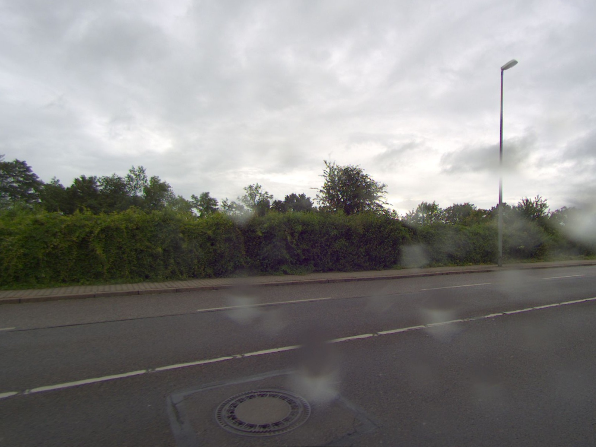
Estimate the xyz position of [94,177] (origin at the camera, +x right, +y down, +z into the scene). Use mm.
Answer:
(-37424, -8108, 69967)

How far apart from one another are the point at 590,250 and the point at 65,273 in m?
32.8

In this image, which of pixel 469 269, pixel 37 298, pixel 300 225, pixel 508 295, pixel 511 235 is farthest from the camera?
pixel 511 235

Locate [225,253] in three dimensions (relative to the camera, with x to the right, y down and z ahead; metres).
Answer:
(-2.50, 1.02, 12.95)

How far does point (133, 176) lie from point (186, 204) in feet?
36.1

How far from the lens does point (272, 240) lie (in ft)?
45.2

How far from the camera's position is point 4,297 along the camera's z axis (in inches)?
342

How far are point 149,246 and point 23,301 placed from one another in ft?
12.3

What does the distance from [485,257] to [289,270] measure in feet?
40.0

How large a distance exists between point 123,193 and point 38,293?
70.6m

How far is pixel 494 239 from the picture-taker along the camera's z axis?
65.5 feet

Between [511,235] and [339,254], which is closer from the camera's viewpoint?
[339,254]

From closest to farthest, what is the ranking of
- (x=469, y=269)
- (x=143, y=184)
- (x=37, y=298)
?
(x=37, y=298) → (x=469, y=269) → (x=143, y=184)

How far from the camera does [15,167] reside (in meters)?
61.7

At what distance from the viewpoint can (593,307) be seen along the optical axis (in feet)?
22.8

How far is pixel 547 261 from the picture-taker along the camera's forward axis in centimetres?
1989

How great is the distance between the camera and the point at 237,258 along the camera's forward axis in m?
12.9

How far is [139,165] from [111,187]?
627 cm

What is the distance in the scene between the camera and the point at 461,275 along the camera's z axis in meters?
13.3

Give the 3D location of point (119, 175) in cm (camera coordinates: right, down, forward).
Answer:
(-3412, -877, 7229)

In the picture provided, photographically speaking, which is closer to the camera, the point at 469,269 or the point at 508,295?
the point at 508,295

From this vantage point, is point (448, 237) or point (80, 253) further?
point (448, 237)

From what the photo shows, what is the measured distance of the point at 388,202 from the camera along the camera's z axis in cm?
2048
